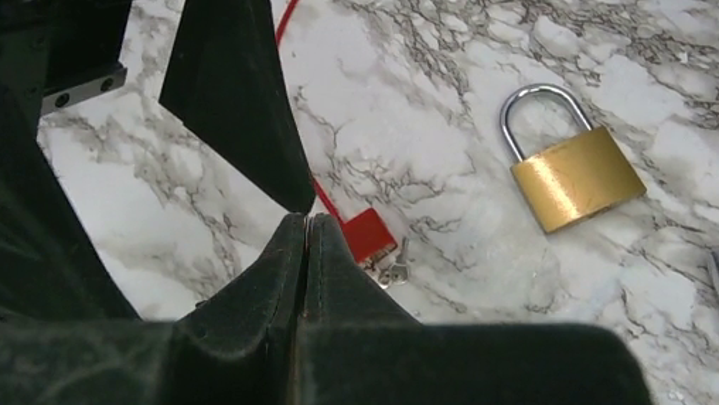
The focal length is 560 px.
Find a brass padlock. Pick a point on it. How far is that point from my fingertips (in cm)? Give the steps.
Where the fingertips would meet: at (312, 229), depth ≈ 14.9 cm
Brass padlock: at (578, 177), depth ≈ 35.2 cm
Ahead = object depth - fingertip depth = 35.2 - 14.9 = 20.3 cm
Right of the fingertips ≈ 16.1 cm
Down from the fingertips ≈ -0.6 cm
Straight-line distance = √(ahead² + right² + down²) = √(20.3² + 16.1² + (-0.6)²) = 25.9 cm
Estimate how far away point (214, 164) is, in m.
0.460
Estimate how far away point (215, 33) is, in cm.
19.5
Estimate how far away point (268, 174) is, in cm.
20.8
